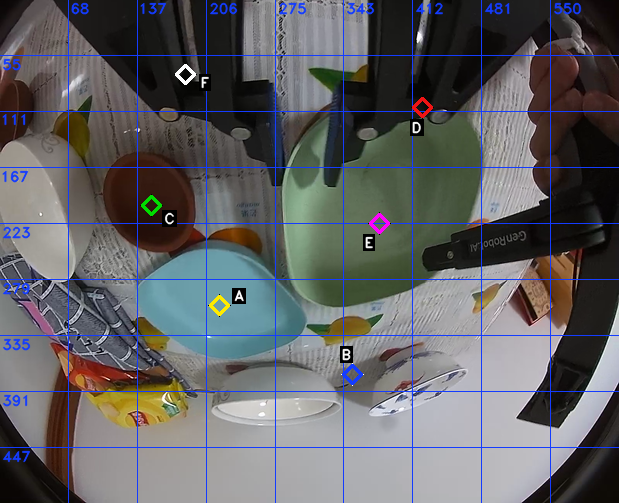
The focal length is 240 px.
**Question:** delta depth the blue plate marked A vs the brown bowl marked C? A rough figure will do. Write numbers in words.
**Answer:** Eight centimetres

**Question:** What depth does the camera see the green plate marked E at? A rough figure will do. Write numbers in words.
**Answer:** Seventeen centimetres

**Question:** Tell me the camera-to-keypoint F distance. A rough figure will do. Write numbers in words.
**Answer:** Six centimetres

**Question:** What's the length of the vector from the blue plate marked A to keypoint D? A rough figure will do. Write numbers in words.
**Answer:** Twenty-two centimetres

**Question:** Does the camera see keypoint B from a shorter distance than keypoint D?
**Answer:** No

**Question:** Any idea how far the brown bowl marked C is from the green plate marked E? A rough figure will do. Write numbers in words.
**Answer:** Seventeen centimetres

